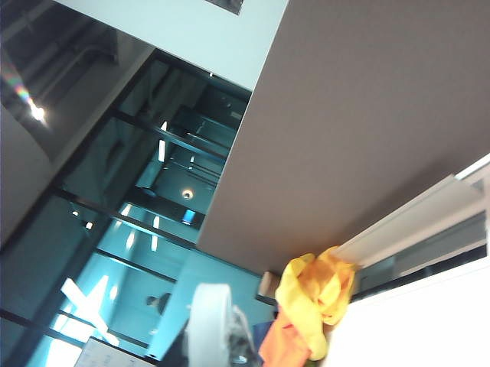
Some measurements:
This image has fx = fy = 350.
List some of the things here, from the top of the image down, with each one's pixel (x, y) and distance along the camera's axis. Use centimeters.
1. yellow cloth: [312, 292], 77.3 cm
2. orange cloth: [282, 345], 76.9 cm

